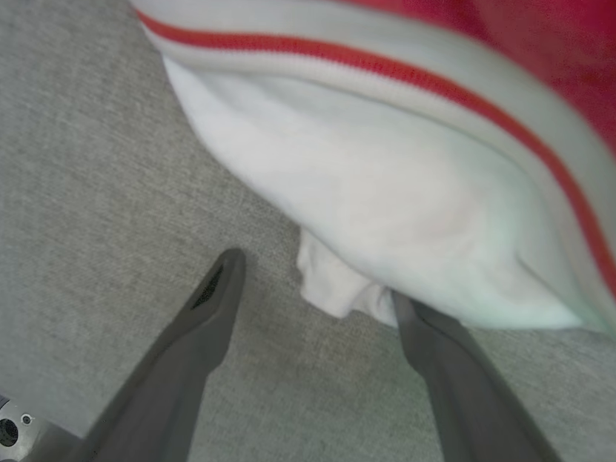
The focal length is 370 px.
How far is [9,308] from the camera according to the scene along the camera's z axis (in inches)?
3.97

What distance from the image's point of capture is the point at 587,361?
9.2cm

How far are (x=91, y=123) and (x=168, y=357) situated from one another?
0.202 ft

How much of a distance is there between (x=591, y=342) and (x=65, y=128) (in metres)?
0.145

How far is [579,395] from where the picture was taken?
0.093 meters

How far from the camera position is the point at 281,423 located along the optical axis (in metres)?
0.101

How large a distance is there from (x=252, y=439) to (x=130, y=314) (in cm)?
4.9

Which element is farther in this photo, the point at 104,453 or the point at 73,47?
the point at 73,47

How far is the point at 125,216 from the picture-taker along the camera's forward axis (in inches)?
3.65

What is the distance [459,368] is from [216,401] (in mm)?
66

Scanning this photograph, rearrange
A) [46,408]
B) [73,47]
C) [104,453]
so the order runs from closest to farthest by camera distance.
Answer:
[104,453], [73,47], [46,408]

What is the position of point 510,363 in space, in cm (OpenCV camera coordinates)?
(5.3, 3.4, 9.5)

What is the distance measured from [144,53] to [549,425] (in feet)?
0.460

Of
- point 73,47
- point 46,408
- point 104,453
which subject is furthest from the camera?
point 46,408

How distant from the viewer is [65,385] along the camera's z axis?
104 mm

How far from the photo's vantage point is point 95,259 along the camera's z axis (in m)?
0.095

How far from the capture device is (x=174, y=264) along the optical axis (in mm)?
94

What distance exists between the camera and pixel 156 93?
8.7cm

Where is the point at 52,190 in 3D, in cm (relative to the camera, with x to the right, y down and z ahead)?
(-6.7, -1.1, 9.3)

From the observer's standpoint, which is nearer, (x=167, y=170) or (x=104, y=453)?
(x=104, y=453)

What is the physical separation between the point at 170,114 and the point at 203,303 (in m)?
0.047

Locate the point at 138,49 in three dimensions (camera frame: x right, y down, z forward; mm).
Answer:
(-41, -44, 86)

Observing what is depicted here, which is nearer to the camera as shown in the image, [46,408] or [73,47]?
[73,47]
